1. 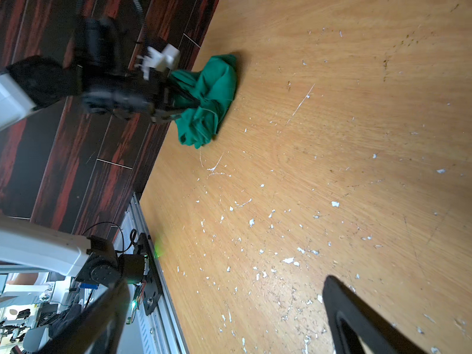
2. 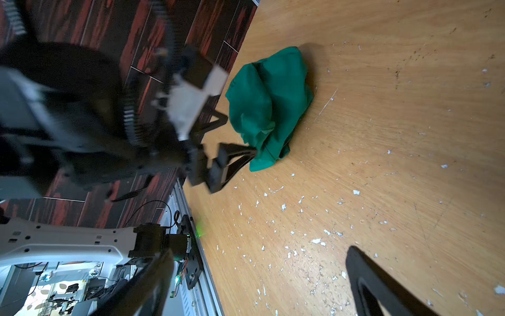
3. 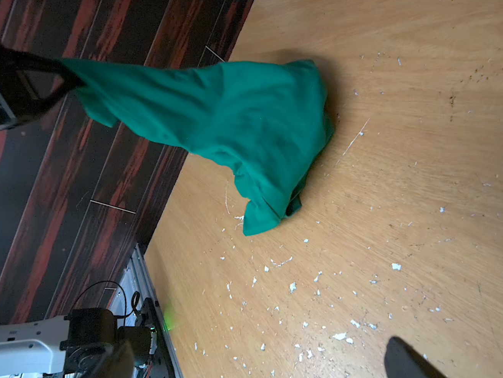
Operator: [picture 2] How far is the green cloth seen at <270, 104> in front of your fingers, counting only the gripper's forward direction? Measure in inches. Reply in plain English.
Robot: Something like 9.5 inches.
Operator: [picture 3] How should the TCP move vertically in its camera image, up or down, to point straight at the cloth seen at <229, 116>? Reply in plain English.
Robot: Move the hand up.
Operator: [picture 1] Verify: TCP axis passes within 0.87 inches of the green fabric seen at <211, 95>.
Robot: Nope
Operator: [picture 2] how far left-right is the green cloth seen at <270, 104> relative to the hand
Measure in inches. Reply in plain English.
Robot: That's 1.2 inches right.
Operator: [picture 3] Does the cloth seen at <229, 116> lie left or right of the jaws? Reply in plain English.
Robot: From what I can see, left.
